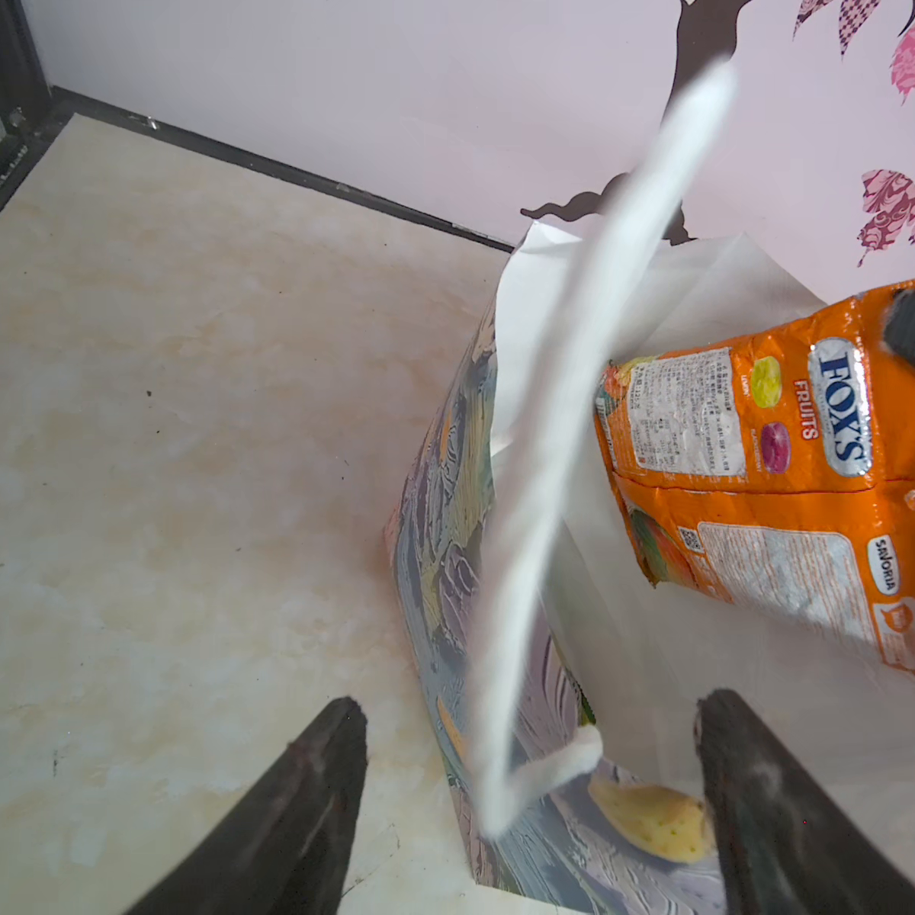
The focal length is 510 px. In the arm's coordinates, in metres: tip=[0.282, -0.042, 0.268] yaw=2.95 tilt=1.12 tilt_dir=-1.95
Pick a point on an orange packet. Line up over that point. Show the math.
Orange packet: pixel (778, 440)
Spot straight below the gripper: (359, 798)
Error right in the image ≈ 0.092 m
Error up in the image ≈ 0.085 m
Image right, in the arm's axes = (cos(yaw), sin(yaw)) = (cos(2.95), sin(2.95)) = (-0.982, 0.190)
Image up, in the arm's axes = (-sin(yaw), cos(yaw)) = (-0.190, -0.982)
Move = error right · image right + error up · image up = 0.092 · (-0.982, 0.190) + 0.085 · (-0.190, -0.982) = (-0.106, -0.066) m
Goal = tip + move = (0.282, -0.042) + (-0.106, -0.066) = (0.176, -0.108) m
Distance to move = √((-0.106)² + (-0.066)²) = 0.125 m
Lined up before moving (within 0.02 m)? 0.125 ≥ 0.02, so no
